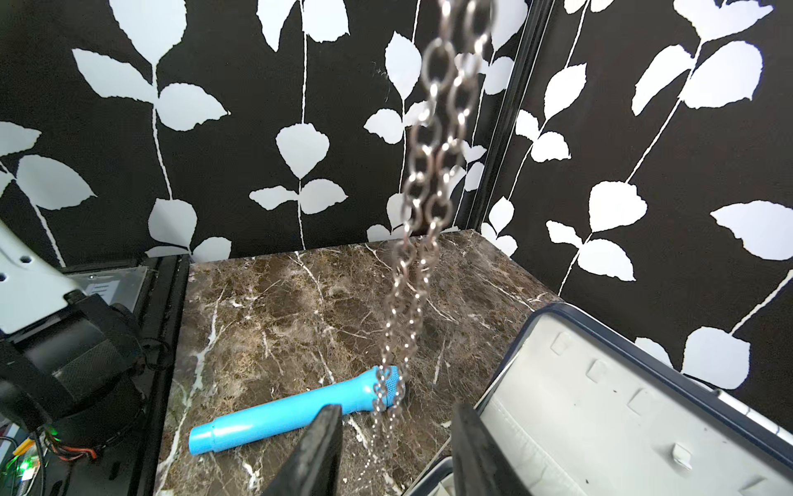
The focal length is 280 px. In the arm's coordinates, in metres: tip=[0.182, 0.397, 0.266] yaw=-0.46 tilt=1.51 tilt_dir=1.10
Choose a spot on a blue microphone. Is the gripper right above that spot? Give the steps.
Blue microphone: pixel (293, 411)
Spot straight below the gripper: below the image
Error right in the image ~ -0.082 m
Error up in the image ~ 0.128 m
Image right, in the arm's axes = (cos(yaw), sin(yaw)) = (cos(-0.46), sin(-0.46)) = (0.896, -0.444)
Image up, in the arm's axes = (-sin(yaw), cos(yaw)) = (0.444, 0.896)
Move = error right * image right + error up * image up = -0.082 * (0.896, -0.444) + 0.128 * (0.444, 0.896) = (-0.017, 0.151) m
New position = tip + move = (0.182, 0.397) + (-0.017, 0.151) = (0.165, 0.548) m
Length of the move = sqrt((-0.017)**2 + 0.151**2) = 0.152 m
Lined up (within 0.02 m)? 0.152 >= 0.02, so no
